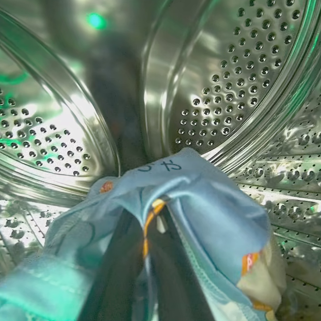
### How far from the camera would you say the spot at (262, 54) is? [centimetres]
29.7 cm.

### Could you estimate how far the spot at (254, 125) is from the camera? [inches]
13.9 in.

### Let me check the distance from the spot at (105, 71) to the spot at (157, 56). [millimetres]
62 mm.

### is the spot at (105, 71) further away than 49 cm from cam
No.

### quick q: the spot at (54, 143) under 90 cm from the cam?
Yes.

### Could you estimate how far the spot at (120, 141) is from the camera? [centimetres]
34.2 cm.

